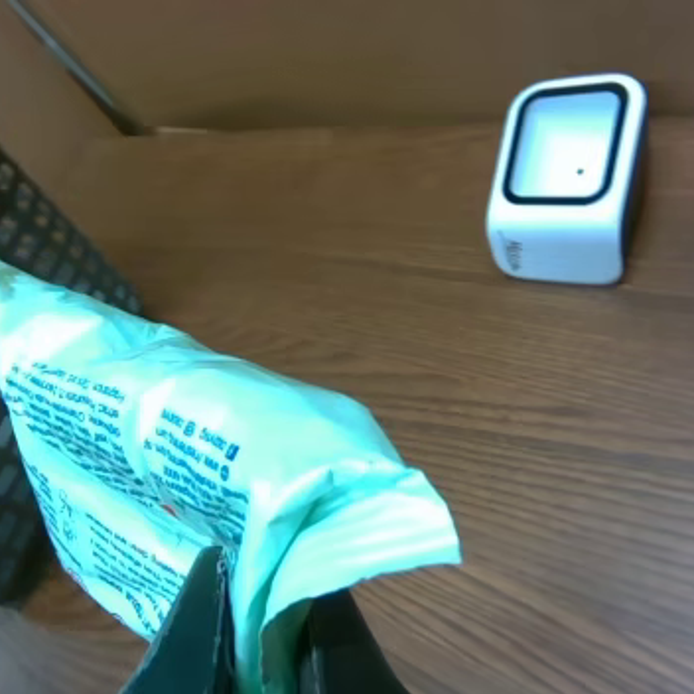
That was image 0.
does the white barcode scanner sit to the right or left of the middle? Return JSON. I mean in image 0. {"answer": "right"}
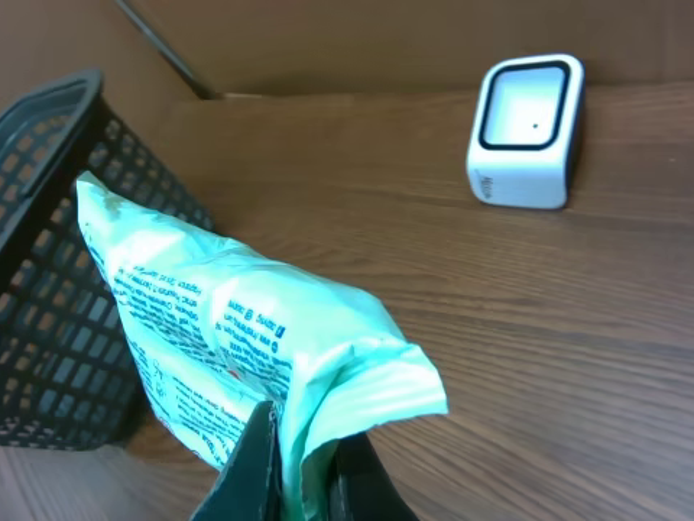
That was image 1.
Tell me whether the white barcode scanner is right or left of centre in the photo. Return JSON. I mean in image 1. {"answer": "right"}
